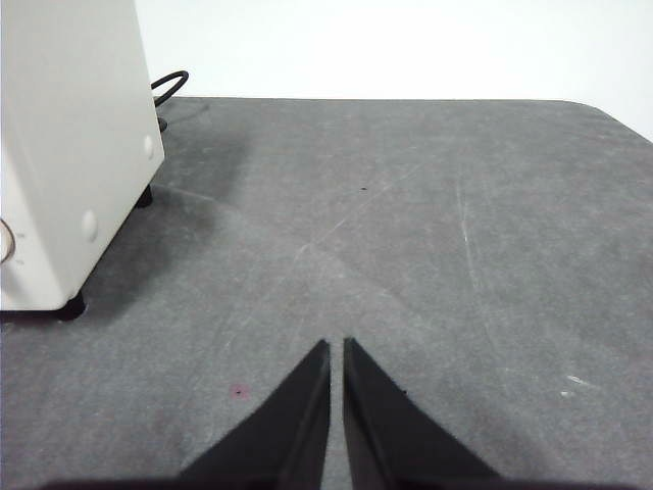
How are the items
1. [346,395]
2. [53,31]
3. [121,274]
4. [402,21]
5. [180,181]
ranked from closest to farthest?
[346,395], [53,31], [121,274], [180,181], [402,21]

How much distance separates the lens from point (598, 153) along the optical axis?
546 millimetres

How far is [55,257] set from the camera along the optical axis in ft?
0.80

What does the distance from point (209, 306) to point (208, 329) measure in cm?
2.1

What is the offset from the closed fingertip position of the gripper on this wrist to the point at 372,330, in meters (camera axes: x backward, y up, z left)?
(-0.169, -0.025, -0.023)

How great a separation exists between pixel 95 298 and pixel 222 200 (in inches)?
5.93

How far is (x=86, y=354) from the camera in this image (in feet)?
0.88

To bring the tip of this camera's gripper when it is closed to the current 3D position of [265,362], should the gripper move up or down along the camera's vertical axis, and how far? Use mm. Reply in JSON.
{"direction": "down", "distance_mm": 40}

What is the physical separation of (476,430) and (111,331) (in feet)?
0.71

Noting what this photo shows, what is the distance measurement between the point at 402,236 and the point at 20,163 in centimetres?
26.6

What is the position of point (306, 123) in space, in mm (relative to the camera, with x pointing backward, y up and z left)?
(-604, 159, 37)

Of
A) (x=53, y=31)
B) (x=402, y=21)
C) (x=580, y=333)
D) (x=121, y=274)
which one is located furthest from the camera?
(x=402, y=21)

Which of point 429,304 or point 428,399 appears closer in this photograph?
point 428,399

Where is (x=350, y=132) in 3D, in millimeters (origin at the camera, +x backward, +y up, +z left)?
(-581, 141, -20)

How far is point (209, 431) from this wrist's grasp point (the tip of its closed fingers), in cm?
13.9

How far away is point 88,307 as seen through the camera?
0.982 feet

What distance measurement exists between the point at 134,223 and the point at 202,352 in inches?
6.57

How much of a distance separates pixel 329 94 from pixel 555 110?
33.6cm

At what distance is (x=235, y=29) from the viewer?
0.63m

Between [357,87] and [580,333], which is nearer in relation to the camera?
[580,333]

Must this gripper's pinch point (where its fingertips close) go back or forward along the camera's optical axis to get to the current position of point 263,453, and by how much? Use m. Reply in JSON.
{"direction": "back", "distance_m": 0.052}

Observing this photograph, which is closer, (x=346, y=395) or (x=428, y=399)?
(x=346, y=395)

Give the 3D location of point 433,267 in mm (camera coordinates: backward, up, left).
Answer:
(-348, -18, -74)

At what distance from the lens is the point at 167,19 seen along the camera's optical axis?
0.62 metres

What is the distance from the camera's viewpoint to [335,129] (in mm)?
589

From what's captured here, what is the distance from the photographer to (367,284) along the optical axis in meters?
0.33

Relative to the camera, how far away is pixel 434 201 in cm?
43.5
